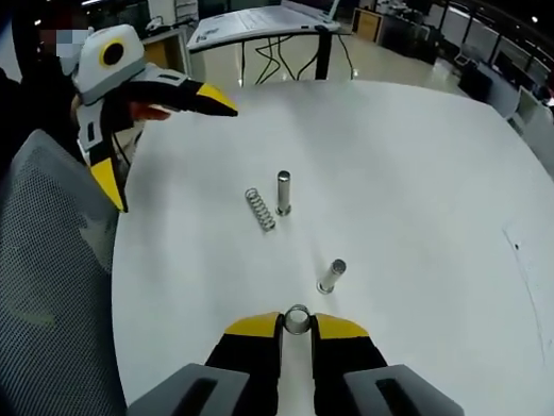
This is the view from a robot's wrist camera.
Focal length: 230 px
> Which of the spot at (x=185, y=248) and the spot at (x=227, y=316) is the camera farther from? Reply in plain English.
The spot at (x=185, y=248) is further.
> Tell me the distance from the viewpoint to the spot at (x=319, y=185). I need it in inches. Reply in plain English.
About 10.8in from the camera.
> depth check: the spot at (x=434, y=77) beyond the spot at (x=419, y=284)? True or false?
True.
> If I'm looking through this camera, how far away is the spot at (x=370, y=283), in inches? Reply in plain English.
The camera is 8.0in from the spot at (x=370, y=283).
